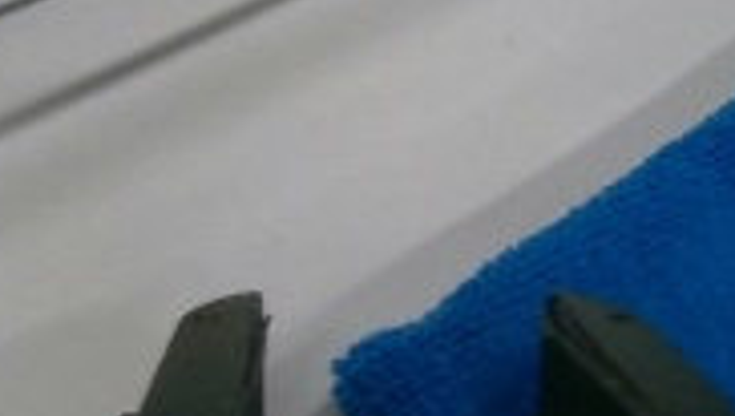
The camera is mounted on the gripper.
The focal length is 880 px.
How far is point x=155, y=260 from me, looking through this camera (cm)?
Around 13 centimetres.
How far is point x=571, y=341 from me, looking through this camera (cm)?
Around 9 centimetres.
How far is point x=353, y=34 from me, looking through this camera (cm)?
Around 16 centimetres.
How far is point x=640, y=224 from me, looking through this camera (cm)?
Around 13 centimetres.
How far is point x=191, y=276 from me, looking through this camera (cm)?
Around 13 centimetres.
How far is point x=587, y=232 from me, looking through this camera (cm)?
Around 12 centimetres.
